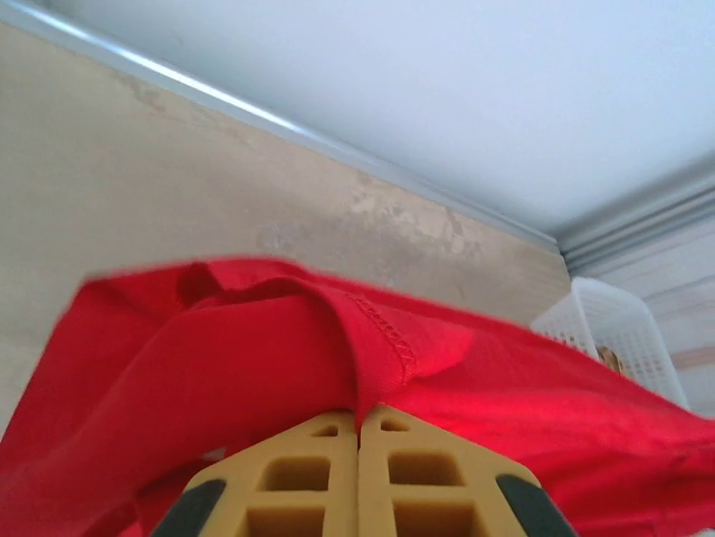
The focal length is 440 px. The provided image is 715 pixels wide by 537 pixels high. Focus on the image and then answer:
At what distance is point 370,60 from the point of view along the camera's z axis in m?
0.545

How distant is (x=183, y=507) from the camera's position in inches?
2.26

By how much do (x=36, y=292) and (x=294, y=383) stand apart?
0.299 meters

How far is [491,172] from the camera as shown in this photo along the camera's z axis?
763 millimetres

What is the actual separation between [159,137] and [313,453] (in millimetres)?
418

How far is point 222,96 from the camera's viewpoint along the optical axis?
49.1 centimetres

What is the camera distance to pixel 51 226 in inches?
12.94

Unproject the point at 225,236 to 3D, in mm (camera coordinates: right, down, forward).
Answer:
(-123, -28, 418)

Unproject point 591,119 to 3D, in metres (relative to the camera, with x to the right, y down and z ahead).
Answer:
(0.365, -0.224, 0.660)

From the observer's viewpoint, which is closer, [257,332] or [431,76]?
[257,332]

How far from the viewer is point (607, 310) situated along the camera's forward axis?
28.83 inches

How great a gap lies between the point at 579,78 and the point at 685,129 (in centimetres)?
25.3

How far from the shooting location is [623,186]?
832mm

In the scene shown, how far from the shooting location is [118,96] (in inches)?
16.03

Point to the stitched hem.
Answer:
(391,336)

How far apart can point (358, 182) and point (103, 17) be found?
0.342 metres

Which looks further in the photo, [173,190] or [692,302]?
[692,302]

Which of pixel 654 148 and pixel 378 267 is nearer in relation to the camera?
pixel 378 267
